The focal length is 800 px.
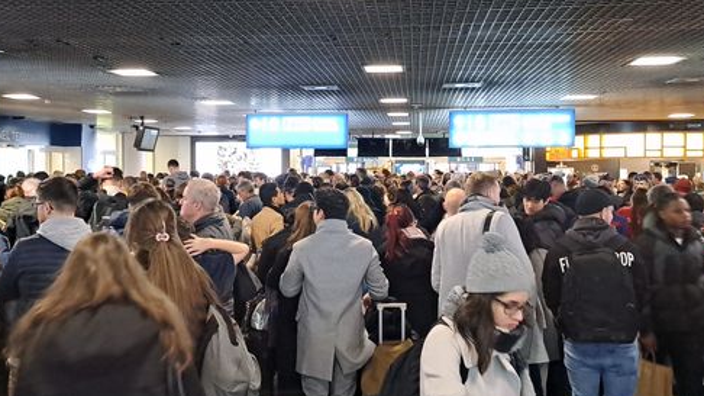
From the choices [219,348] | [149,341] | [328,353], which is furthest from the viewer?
[328,353]

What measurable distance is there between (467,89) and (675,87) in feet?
12.2

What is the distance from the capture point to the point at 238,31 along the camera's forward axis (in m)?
8.11

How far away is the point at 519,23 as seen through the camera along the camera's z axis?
787 centimetres

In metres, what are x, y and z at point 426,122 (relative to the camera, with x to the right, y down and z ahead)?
(2.07, -2.10, 22.23)

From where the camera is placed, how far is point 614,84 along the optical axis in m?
13.6

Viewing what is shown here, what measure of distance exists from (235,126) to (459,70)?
14.5 metres

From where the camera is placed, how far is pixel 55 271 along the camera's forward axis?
153 inches

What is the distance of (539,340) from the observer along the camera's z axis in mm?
5055

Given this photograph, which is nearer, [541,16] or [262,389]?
[262,389]

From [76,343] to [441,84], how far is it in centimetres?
1136

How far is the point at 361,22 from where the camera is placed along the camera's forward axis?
776cm

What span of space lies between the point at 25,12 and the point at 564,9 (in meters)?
4.90

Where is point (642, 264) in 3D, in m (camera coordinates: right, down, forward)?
(1.68, 0.39, 4.68)

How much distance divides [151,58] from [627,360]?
7494 millimetres

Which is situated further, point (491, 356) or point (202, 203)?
point (202, 203)

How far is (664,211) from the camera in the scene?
16.8ft

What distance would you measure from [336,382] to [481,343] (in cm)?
221

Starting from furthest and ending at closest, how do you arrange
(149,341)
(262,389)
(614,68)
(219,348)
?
(614,68) → (262,389) → (219,348) → (149,341)

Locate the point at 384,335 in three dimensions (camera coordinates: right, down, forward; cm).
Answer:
(21, 90, 523)

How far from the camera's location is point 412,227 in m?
5.55

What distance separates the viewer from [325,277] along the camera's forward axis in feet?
14.8
